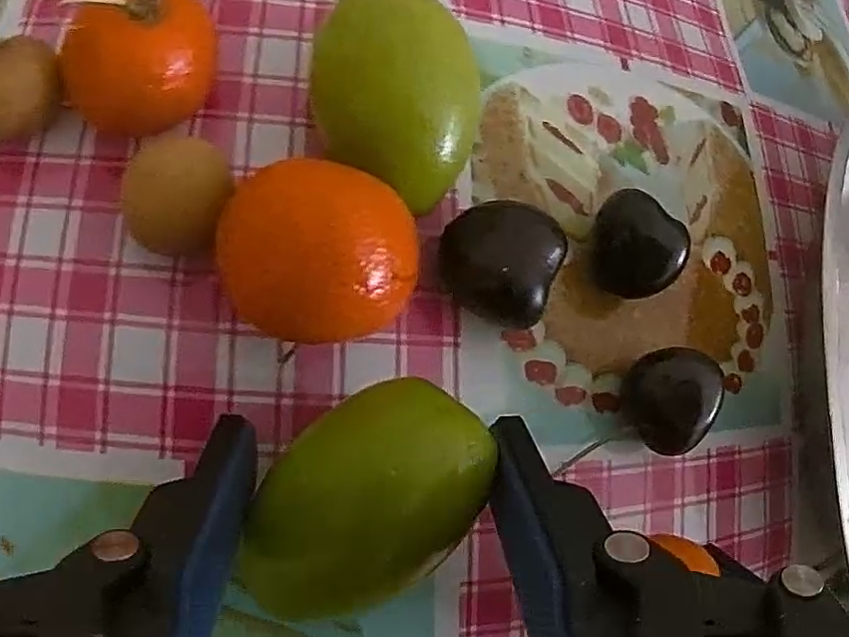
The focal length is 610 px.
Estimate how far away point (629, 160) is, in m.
0.171
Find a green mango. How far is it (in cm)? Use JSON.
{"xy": [382, 486], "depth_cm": 9.9}
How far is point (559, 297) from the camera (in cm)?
15.4
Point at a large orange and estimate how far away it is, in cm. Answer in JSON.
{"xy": [315, 252], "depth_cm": 10.8}
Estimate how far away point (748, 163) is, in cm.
18.5
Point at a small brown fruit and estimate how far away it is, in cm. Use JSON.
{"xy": [11, 94], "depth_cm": 11.5}
